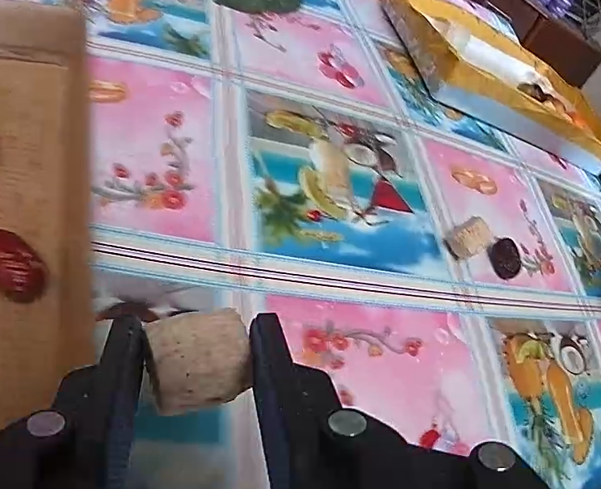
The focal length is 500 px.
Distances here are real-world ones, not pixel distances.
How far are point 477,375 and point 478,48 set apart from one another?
0.455m

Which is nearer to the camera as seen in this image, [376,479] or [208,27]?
[376,479]

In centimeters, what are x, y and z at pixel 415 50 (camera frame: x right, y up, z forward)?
(11.8, 18.3, 44.8)

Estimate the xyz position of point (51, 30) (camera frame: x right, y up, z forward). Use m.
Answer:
(-0.133, 0.117, 0.228)

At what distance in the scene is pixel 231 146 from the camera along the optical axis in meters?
0.274

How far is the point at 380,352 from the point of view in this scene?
0.775 ft

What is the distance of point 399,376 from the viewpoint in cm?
23.3

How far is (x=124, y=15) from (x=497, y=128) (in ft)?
1.180

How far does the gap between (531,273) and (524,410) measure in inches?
4.56

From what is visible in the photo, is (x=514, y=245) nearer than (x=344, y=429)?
No

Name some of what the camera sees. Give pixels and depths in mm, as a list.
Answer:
- pale cut corn-cob chunk [199,360]: 110 mm

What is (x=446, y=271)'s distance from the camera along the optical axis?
29.4 cm

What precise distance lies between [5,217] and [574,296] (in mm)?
387

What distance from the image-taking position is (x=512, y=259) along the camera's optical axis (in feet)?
1.023

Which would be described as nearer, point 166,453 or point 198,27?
point 166,453

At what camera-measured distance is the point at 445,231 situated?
31.7 centimetres

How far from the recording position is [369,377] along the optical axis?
0.224 metres

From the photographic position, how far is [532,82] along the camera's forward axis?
61.4 centimetres
